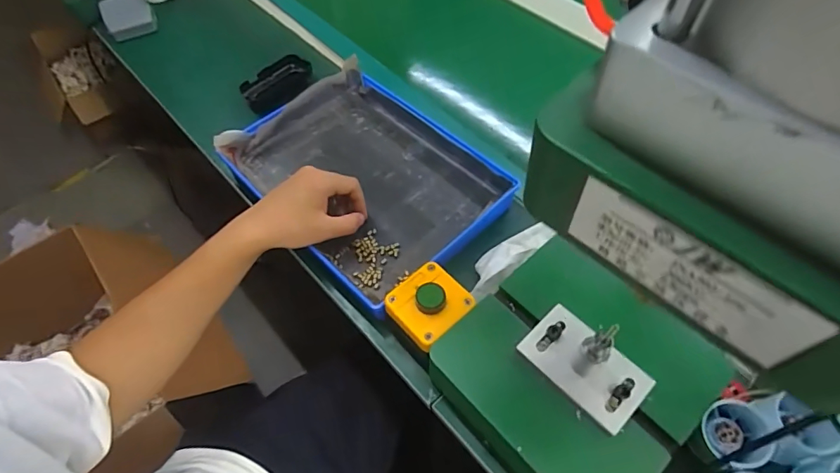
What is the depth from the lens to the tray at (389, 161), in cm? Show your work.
Opposite edges: (295, 96), (451, 258)
True size across the line of sight: about 28.2 cm
Size in the image = sqrt((451 - 295)^2 + (258 - 96)^2) = 225 px
Focal length: about 460 px
Distance from the camera = focal length * true size / size in the image = 460 * 28.2 / 225 = 57.7 cm
